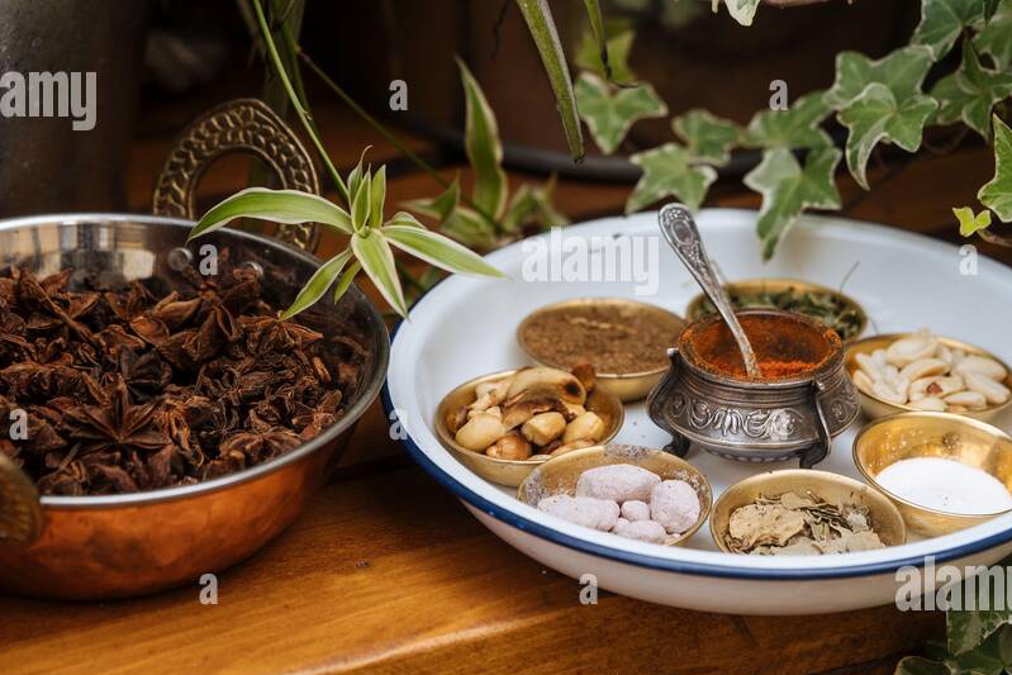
**Please report the distance between the lens and the silver spoon. Reply in plain English.**
Roughly 101.8 cm.

**I want to know how far the copper bowl located at (112, 521) is from the camera. Reply in plain English.**
I'd say 85.1 cm.

**At what distance from the camera does the surface at (403, 66) appear? Reply in plain English.**
About 121.6 cm from the camera.

